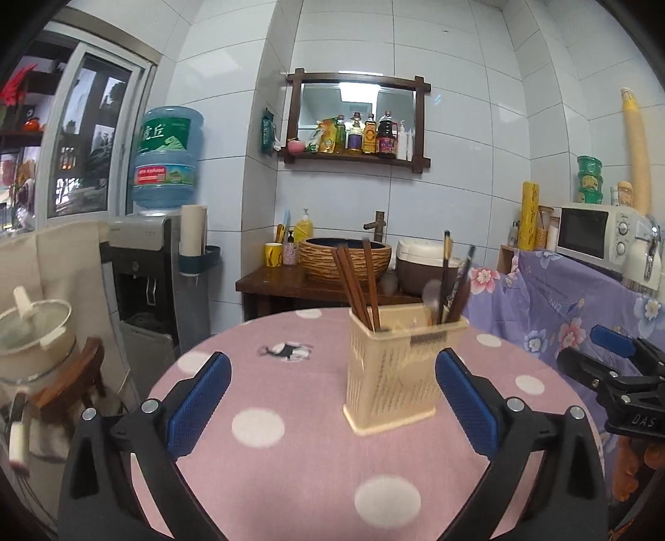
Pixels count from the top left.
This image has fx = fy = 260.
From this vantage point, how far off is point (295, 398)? approximately 35.5 centimetres
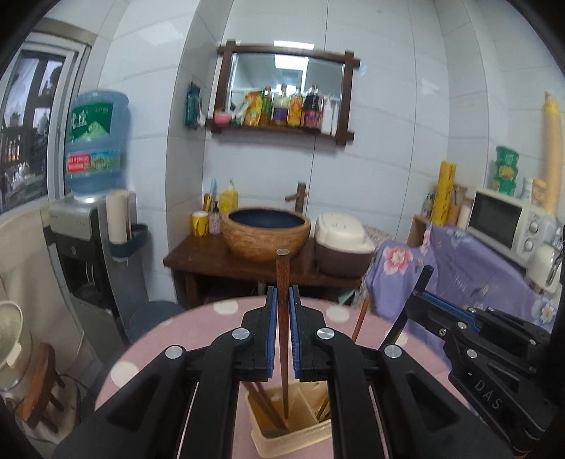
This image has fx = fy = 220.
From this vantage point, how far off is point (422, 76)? approximately 87.1 centimetres
